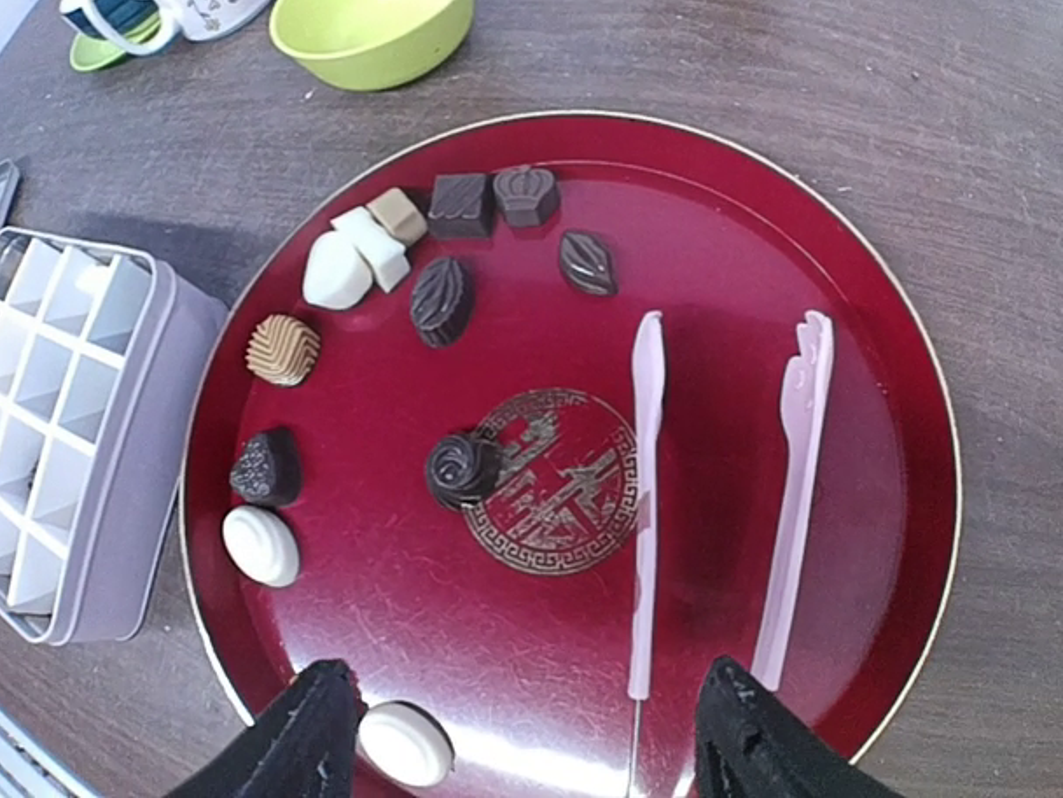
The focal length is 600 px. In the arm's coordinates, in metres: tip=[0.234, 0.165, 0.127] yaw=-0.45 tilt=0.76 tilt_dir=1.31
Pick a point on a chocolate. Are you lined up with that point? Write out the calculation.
Chocolate: pixel (528, 195)
Going straight down, the gripper lands at: (577, 626)
Gap right in the picture: about -0.010 m
Gap up in the picture: about 0.168 m
Picture right, in the arm's axes = (cos(yaw), sin(yaw)) = (cos(-0.45), sin(-0.45)) = (0.900, -0.435)
Picture up, in the arm's axes = (-sin(yaw), cos(yaw)) = (0.435, 0.900)
Move = gap right * picture right + gap up * picture up = -0.010 * (0.900, -0.435) + 0.168 * (0.435, 0.900) = (0.064, 0.156) m
New position = tip + move = (0.234, 0.165) + (0.064, 0.156) = (0.298, 0.321) m
Distance to move = sqrt(0.064^2 + 0.156^2) = 0.169 m
Lined up (within 0.02 m)? 0.169 >= 0.02, so no
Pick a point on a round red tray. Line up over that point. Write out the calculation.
Round red tray: pixel (486, 618)
Going straight down, the gripper lands at: (577, 626)
Gap right in the picture: about -0.033 m
Gap up in the picture: about 0.003 m
Picture right, in the arm's axes = (cos(yaw), sin(yaw)) = (cos(-0.45), sin(-0.45)) = (0.900, -0.435)
Picture up, in the arm's axes = (-sin(yaw), cos(yaw)) = (0.435, 0.900)
Move = gap right * picture right + gap up * picture up = -0.033 * (0.900, -0.435) + 0.003 * (0.435, 0.900) = (-0.028, 0.017) m
New position = tip + move = (0.234, 0.165) + (-0.028, 0.017) = (0.206, 0.182) m
Distance to move = sqrt((-0.028)^2 + 0.017^2) = 0.033 m
Lined up before the move (within 0.02 m)? 0.033 >= 0.02, so no
